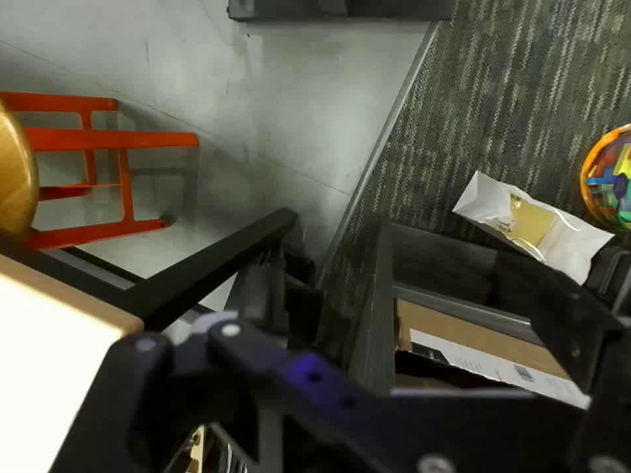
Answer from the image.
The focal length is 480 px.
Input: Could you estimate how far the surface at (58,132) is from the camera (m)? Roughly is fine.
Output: About 0.92 meters.
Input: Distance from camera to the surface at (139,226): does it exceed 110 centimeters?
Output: Yes.
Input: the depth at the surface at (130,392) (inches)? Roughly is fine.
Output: About 4 inches.
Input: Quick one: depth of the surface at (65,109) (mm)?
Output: About 1252 millimeters.
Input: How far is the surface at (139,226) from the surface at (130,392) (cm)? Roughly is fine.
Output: About 135 centimeters.
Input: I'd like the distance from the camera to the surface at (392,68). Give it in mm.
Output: About 1354 millimeters.
